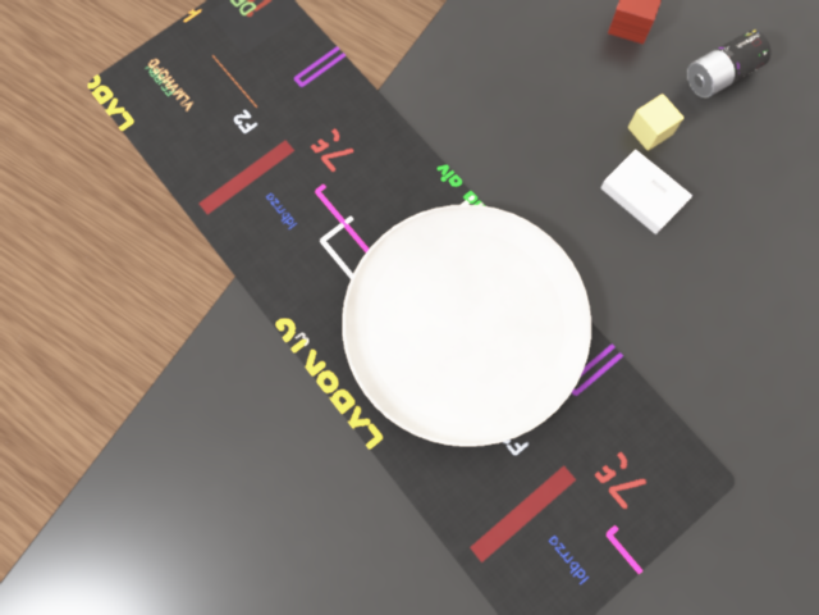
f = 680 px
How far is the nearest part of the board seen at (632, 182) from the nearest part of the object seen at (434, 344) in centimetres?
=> 7.3 centimeters
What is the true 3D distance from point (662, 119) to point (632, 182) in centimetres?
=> 5.8 centimeters
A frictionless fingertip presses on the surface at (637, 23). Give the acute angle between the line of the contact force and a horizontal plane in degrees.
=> 0 degrees
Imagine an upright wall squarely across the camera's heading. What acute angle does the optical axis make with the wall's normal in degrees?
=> 75 degrees
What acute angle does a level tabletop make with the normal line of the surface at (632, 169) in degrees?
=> 90 degrees
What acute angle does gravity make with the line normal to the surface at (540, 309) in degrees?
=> 0 degrees
